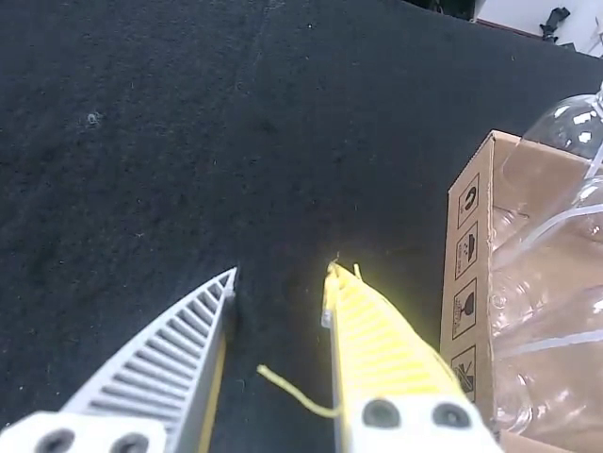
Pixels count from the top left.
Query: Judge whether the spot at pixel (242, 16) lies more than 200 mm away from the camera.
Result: yes
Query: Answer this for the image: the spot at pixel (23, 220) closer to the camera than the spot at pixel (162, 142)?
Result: yes
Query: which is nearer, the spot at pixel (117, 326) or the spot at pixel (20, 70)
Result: spot at pixel (117, 326)
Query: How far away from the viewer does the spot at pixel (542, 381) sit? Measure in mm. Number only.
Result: 203
